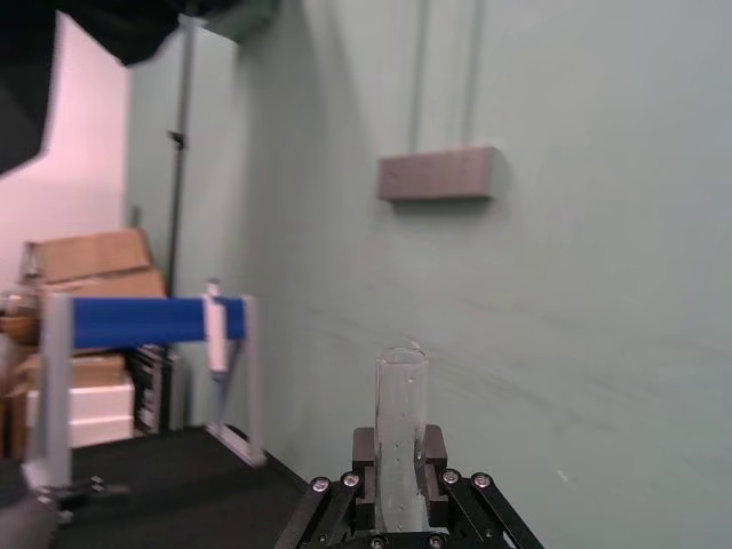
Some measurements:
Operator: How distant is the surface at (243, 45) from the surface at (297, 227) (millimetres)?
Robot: 734 millimetres
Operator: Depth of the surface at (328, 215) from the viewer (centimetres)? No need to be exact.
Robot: 114 centimetres
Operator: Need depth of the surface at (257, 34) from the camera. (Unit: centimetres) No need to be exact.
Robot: 143 centimetres
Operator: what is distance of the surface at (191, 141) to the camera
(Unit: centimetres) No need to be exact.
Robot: 180 centimetres
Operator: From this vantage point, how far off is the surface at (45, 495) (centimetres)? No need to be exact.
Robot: 40 centimetres
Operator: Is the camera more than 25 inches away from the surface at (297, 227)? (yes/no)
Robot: yes
